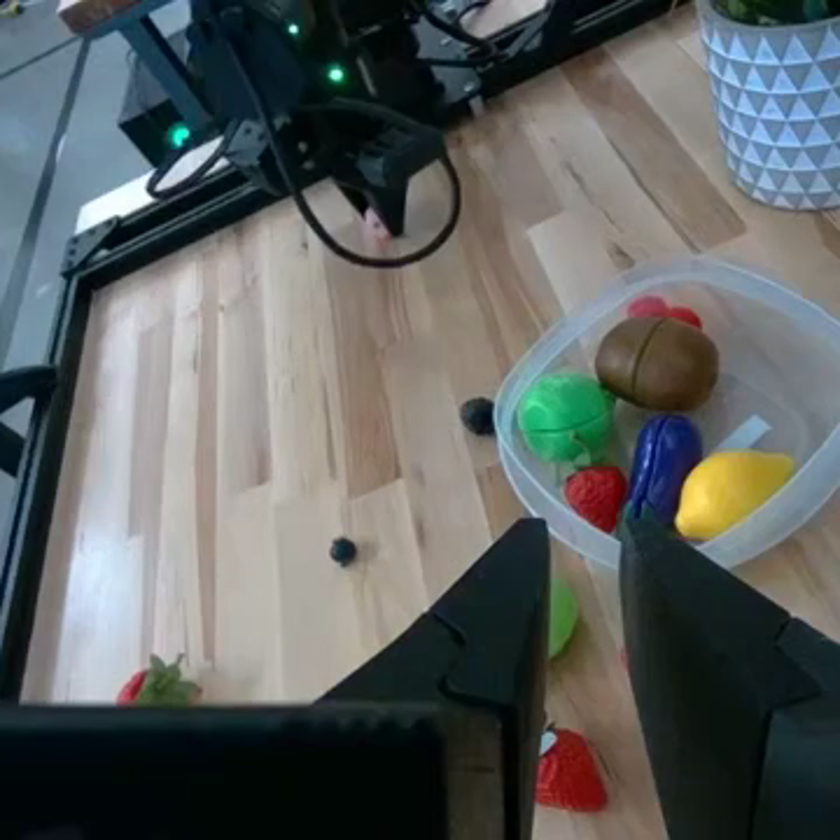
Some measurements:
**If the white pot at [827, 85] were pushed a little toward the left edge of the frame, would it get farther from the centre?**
no

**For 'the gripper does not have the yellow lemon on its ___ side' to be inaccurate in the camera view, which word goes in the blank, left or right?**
right

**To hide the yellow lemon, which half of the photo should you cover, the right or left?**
right

